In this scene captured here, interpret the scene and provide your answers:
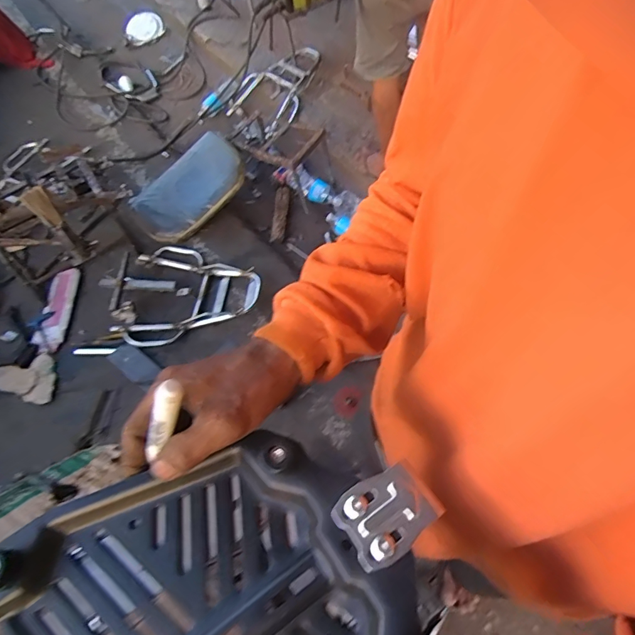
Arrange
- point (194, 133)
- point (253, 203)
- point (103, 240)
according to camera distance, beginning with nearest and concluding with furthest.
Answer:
point (103, 240) → point (253, 203) → point (194, 133)

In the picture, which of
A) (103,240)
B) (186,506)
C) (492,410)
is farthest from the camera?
(103,240)

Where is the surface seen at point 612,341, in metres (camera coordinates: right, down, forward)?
(0.115, 0.009, 0.171)

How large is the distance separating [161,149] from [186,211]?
0.596 m

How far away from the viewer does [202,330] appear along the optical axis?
1519 millimetres

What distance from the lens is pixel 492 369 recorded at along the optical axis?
0.244 m

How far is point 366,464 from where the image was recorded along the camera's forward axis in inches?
49.14

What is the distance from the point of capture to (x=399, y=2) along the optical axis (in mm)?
1122

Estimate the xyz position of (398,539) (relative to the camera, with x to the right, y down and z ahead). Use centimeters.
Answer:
(4.7, 12.8, 25.3)

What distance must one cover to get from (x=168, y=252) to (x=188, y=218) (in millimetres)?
170

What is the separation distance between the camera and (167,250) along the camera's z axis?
1.704 m

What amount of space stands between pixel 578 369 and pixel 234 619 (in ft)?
0.761

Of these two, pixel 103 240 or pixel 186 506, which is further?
pixel 103 240

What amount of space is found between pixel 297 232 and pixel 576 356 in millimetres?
1695

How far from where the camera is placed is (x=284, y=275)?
1662 mm

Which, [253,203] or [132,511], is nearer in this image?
[132,511]

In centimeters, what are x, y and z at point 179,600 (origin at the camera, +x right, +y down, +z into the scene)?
(-8.5, 17.4, 27.0)

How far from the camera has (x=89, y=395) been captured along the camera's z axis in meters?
1.413

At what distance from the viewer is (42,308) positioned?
159.1 cm

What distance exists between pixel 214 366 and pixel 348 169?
176.8 cm

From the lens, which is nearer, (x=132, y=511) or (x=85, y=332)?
(x=132, y=511)

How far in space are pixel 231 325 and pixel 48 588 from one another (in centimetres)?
125.5

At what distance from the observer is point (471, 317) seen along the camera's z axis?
0.243 m
